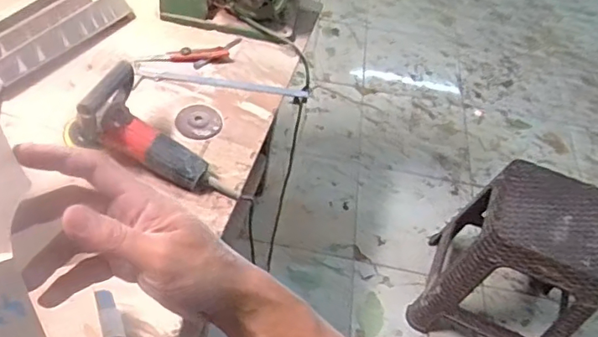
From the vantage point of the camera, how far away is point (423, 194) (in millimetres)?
1871

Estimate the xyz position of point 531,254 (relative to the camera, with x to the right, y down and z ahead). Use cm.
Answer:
(49.9, 19.0, 126.0)

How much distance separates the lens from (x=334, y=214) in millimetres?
1819

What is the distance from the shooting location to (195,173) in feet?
2.895

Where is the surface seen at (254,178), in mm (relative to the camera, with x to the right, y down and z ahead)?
(-148, 34, 1697)

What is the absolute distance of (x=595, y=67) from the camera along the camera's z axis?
7.819ft

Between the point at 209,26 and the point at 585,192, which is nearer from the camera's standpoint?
the point at 209,26

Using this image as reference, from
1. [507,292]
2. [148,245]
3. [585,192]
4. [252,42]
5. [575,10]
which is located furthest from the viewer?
[575,10]

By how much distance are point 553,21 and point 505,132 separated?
2.530ft

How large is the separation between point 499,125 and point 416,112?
307mm

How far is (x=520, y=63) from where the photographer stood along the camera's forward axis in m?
2.384

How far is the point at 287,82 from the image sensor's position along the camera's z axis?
1.135 m

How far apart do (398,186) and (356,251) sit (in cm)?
30.4

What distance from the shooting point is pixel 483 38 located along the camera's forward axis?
2446 millimetres

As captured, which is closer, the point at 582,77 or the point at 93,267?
the point at 93,267

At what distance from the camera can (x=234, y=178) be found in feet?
3.100

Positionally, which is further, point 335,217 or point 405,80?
point 405,80

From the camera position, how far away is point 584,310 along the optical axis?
129.9cm

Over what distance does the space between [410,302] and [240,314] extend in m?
1.304

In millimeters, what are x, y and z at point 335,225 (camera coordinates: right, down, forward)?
(111, 190, 1814)

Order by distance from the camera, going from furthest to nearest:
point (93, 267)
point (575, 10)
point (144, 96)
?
point (575, 10), point (144, 96), point (93, 267)

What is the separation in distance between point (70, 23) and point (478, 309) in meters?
1.349

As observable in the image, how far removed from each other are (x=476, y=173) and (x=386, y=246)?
494 mm
